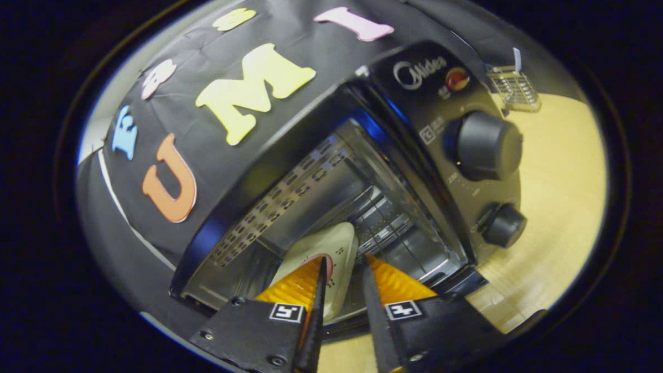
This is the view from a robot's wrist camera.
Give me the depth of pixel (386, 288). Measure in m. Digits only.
0.077

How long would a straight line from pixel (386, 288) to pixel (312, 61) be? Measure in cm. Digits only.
59.0

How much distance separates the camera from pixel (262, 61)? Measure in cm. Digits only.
39.3

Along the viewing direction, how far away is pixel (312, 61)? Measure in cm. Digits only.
40.4

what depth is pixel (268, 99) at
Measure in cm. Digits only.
42.8

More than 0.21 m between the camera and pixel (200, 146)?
Yes.

